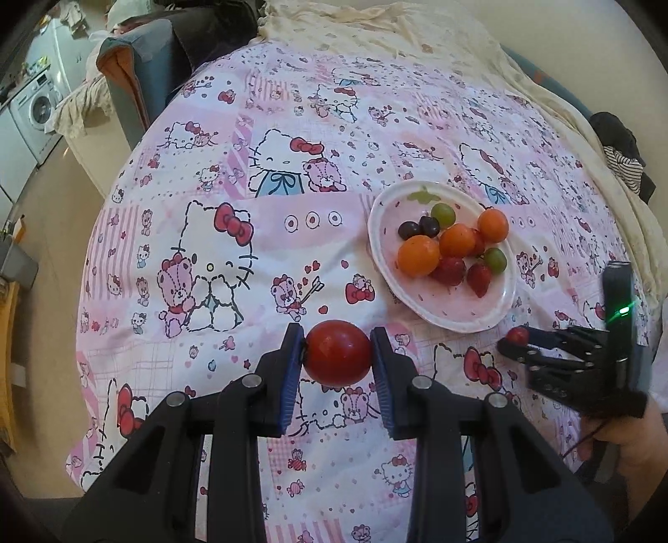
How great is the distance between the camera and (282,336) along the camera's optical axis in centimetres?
19.8

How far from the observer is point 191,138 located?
25.6 cm

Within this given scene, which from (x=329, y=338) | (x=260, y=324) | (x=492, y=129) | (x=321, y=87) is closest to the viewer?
(x=329, y=338)

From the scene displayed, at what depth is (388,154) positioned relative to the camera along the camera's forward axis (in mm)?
327

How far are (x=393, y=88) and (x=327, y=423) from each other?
1.938 feet

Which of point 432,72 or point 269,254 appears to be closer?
point 269,254

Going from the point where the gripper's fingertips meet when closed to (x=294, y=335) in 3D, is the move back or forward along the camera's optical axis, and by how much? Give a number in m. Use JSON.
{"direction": "back", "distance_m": 0.023}

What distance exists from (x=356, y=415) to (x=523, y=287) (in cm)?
25.7

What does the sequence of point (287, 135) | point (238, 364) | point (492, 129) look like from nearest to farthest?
point (238, 364), point (287, 135), point (492, 129)

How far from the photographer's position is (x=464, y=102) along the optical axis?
1.553 ft

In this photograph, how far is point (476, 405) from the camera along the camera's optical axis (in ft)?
0.22

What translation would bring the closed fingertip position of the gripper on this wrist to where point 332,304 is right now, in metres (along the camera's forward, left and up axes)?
(0.099, 0.002, 0.002)

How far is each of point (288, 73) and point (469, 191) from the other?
0.42m

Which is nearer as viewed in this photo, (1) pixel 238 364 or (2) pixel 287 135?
(1) pixel 238 364

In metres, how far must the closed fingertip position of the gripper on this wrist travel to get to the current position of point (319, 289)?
0.11

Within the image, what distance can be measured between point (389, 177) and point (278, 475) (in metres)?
0.34

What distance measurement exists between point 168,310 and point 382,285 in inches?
7.96

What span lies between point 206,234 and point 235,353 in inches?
4.58

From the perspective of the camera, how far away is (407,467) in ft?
0.50

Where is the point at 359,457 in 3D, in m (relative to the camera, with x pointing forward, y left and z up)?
(0.164, -0.019, -0.151)

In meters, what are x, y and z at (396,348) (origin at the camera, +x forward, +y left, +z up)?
(0.221, -0.055, -0.073)

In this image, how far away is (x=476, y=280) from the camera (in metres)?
0.26

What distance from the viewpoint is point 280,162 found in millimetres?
285

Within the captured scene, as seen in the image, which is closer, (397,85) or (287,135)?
(287,135)

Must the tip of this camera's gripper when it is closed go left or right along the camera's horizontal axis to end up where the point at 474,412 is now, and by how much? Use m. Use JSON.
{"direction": "right", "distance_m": 0.044}

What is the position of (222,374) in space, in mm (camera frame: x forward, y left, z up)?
(166, 84, -79)

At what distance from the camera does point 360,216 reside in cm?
26.7
